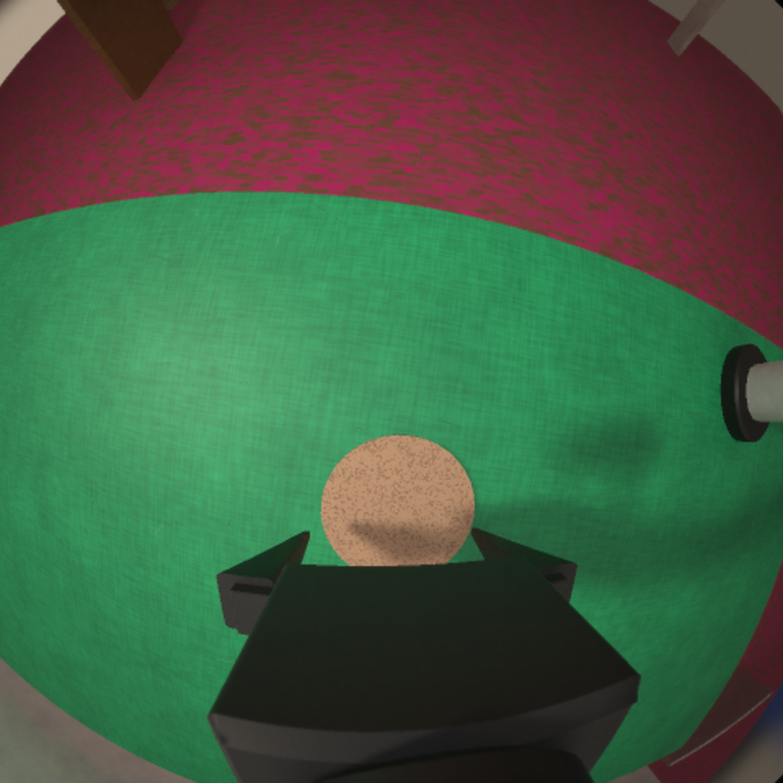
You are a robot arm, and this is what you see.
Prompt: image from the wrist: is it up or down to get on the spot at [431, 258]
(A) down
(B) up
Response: (B) up

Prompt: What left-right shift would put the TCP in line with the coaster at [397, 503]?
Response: Right: 0.5 cm.

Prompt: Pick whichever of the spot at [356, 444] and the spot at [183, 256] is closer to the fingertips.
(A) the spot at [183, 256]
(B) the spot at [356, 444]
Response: (B) the spot at [356, 444]

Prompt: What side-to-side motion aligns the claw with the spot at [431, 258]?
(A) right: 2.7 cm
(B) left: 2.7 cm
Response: (A) right: 2.7 cm

